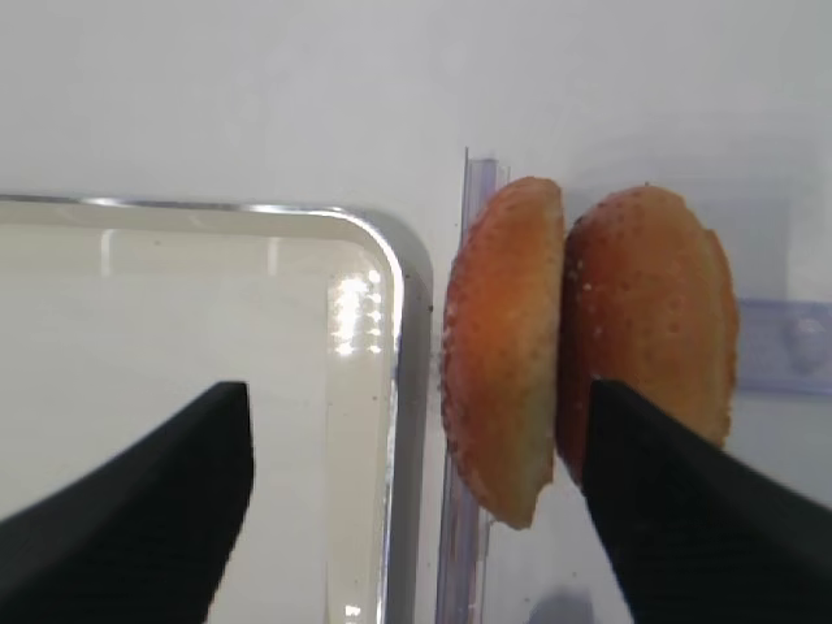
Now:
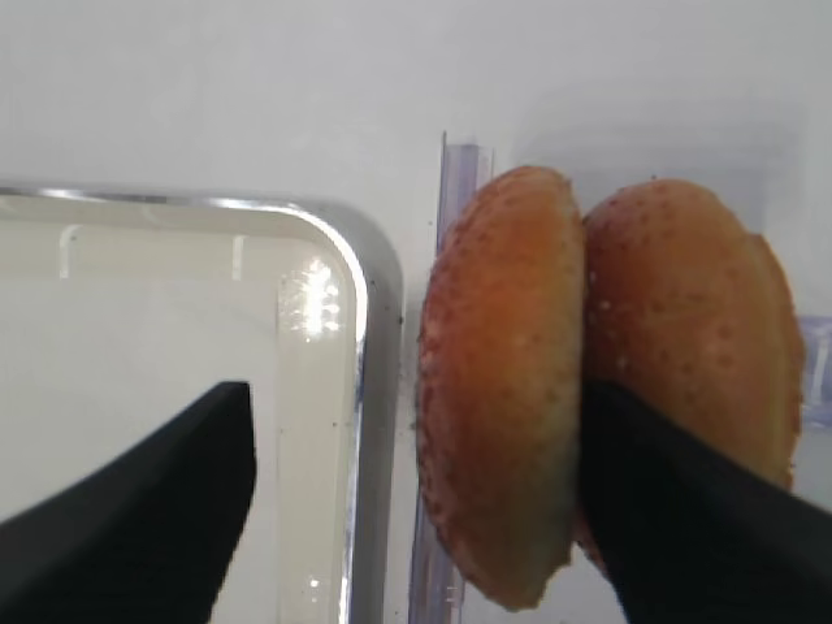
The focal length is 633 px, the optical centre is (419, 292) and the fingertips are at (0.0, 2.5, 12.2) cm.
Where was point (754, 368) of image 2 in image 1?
[697, 332]
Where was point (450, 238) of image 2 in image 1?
[466, 237]
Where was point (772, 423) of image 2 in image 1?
[713, 375]
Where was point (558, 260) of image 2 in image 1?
[543, 253]
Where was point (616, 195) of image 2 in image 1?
[605, 199]
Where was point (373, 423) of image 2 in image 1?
[408, 397]
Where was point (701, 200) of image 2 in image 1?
[667, 203]
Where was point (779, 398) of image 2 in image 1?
[718, 356]
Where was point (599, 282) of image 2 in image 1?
[584, 269]
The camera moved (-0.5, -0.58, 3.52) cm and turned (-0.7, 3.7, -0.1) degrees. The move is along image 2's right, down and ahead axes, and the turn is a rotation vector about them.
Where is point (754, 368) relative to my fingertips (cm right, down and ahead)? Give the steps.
Same point in image 1: (697, 332)
Lens distortion: small
With the camera's turn undone = (697, 332) rotated by (0.7, -3.7, 0.1) degrees = (649, 324)
Parallax in x = 649 - 754 = -105 px
Pixels from centre = 649 - 419 = 230 px
Depth = (focal length * move right - pixels from centre * move ahead) / parallax = (633 * (-0.5) - 230 * 3.52) / (-105) = (-316.5 - 809.6) / (-105) = -1126.1 / (-105) = 10.7 cm
Right of the camera = (x - centre x) * depth / focal length = (754 - 419) * 10.7 / 633 = 5.7 cm
Down from the camera = (y - centre y) * depth / focal length = (368 - 292) * 10.7 / 633 = 1.3 cm
From the fingertips = (right, down, depth) - fingertips = (5.7, 1.3, 10.7) - (0.0, 2.5, 12.2) = (5.7, -1.2, -1.5) cm
Is that point where the fingertips would close? no
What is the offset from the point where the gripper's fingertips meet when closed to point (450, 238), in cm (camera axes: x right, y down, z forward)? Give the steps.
Same point in image 1: (466, 237)
Lens distortion: small
With the camera's turn undone = (466, 237) rotated by (0.7, -3.7, 0.1) degrees = (425, 229)
Parallax in x = 425 - 450 = -25 px
Pixels from centre = 425 - 419 = 6 px
Depth = (focal length * move right - pixels from centre * move ahead) / parallax = (633 * (-0.5) - 6 * 3.52) / (-25) = (-316.5 - 21.12) / (-25) = -337.62 / (-25) = 13.5 cm
Right of the camera = (x - centre x) * depth / focal length = (450 - 419) * 13.5 / 633 = 0.7 cm
Down from the camera = (y - centre y) * depth / focal length = (238 - 292) * 13.5 / 633 = -1.2 cm
From the fingertips = (right, down, depth) - fingertips = (0.7, -1.2, 13.5) - (0.0, 2.5, 12.2) = (0.7, -3.7, 1.3) cm
Is that point where the fingertips would close? no
